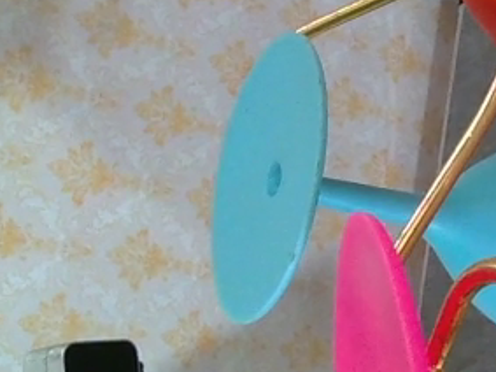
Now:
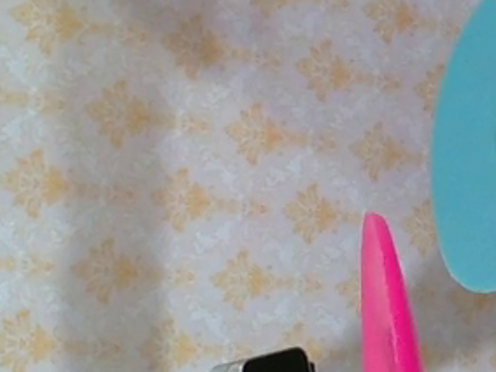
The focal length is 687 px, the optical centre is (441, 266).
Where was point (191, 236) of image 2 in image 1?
[1, 275]
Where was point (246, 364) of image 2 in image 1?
moved
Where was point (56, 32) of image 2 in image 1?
out of view
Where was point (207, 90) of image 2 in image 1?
[32, 124]
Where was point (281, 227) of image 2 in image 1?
[105, 271]
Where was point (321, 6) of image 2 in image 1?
[165, 52]
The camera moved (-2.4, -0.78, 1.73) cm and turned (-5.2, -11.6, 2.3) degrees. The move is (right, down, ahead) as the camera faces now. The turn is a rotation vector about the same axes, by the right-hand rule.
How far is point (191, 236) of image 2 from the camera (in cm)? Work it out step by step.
In image 1: (1, 275)
Lens distortion: too large to triangulate
Depth ~ 64.9 cm
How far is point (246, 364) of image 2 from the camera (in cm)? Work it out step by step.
In image 1: it moved, so can't triangulate
Depth ~ 28.9 cm
